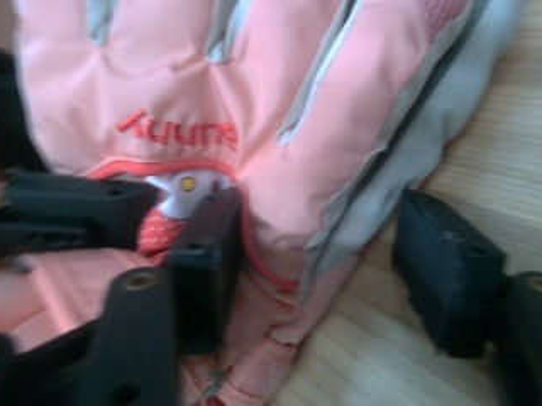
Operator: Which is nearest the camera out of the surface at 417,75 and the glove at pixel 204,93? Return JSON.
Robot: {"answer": "surface at 417,75"}
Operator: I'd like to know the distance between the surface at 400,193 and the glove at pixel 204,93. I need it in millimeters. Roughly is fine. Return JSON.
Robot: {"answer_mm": 57}
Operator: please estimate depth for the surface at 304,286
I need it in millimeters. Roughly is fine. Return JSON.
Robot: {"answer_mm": 94}
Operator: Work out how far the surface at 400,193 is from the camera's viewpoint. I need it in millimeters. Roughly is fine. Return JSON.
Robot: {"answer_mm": 91}
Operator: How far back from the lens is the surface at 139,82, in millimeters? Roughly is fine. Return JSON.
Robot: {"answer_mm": 100}
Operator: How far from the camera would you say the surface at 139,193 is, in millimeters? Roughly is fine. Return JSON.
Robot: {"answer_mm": 93}
